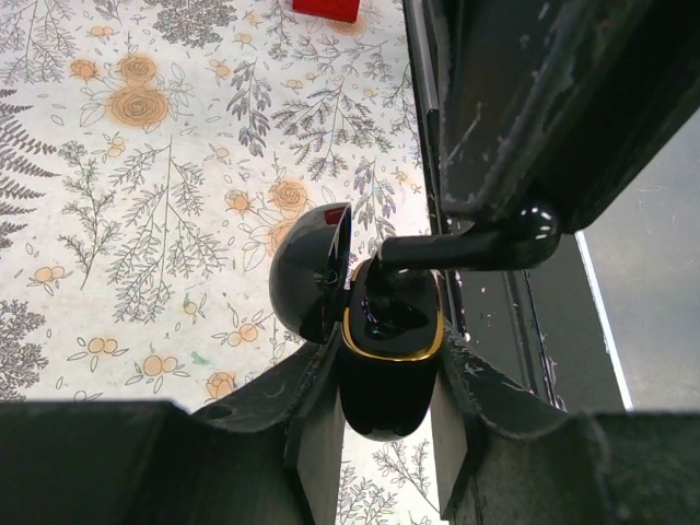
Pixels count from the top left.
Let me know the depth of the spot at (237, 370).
31.2 centimeters

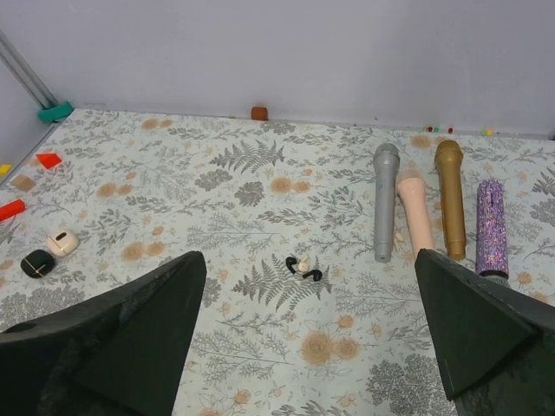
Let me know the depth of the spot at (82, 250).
70.3 centimeters

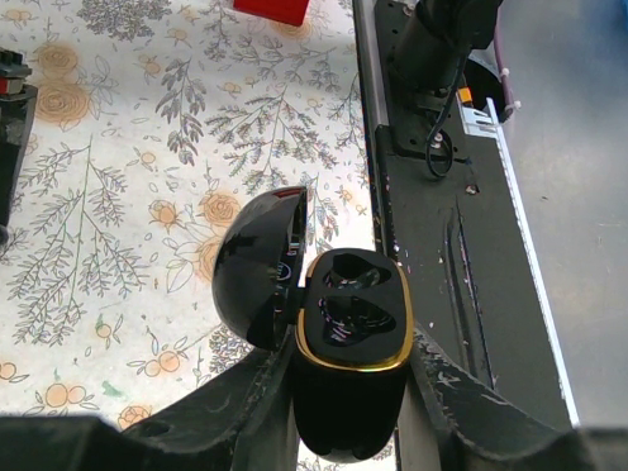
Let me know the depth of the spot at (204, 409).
8.3 centimeters

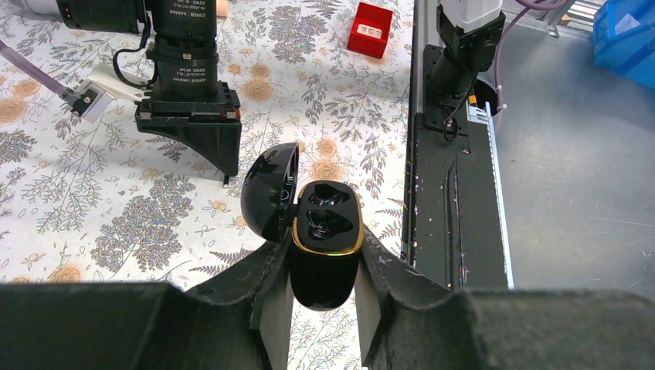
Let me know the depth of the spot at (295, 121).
48.1 centimeters

